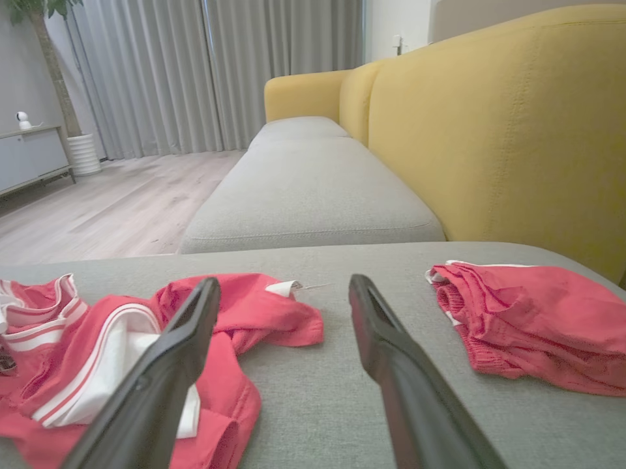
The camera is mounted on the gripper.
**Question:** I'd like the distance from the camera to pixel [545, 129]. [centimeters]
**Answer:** I'd say 51.2 centimeters.

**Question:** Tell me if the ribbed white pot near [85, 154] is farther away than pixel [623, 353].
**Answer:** yes

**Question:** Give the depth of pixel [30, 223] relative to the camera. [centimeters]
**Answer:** 177.7 centimeters from the camera.

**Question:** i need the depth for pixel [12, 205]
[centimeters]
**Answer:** Around 215.5 centimeters.

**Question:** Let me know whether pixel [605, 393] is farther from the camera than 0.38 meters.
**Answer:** no

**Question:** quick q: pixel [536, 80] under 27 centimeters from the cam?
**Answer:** no

